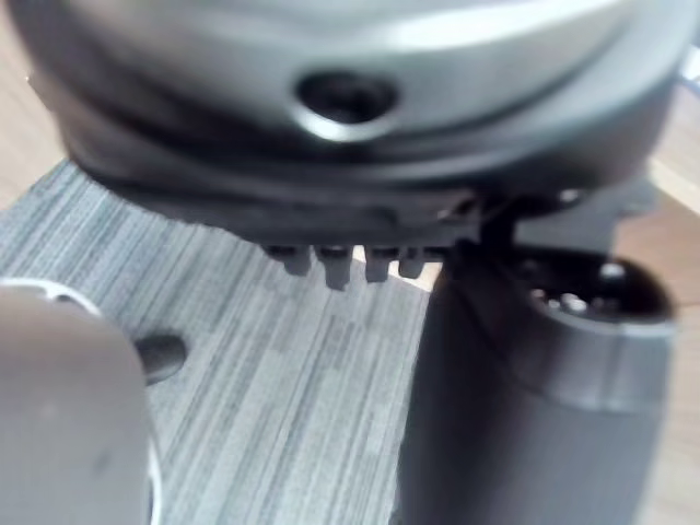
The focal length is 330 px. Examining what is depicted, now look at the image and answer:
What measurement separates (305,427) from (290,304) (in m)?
0.201

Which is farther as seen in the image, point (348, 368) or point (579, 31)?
point (348, 368)

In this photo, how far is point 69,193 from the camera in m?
0.483

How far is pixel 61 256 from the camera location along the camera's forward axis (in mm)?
465

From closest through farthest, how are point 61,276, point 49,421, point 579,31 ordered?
point 579,31 < point 49,421 < point 61,276

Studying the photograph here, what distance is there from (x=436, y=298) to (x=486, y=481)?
0.031m

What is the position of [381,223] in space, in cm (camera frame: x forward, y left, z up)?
(6.1, -0.3, 1.2)

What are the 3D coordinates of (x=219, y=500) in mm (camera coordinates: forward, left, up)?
(470, 209, -308)

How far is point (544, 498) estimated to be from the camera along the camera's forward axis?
0.049 metres

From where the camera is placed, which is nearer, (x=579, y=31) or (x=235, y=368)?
(x=579, y=31)

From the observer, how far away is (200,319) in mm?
511

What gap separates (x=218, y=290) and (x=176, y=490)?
28.8cm

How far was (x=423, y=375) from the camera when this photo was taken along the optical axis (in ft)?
0.199

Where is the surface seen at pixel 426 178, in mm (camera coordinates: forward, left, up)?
(50, -9, 16)

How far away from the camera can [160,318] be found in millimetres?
493

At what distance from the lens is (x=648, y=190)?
0.205 ft

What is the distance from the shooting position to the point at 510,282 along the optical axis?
0.168 feet

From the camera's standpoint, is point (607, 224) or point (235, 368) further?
point (235, 368)

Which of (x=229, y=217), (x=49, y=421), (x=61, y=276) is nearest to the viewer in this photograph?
(x=229, y=217)

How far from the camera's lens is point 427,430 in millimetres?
60

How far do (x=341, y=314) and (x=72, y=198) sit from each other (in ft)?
1.481

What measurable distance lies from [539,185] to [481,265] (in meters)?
0.015

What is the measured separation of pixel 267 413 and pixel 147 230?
34.6 cm
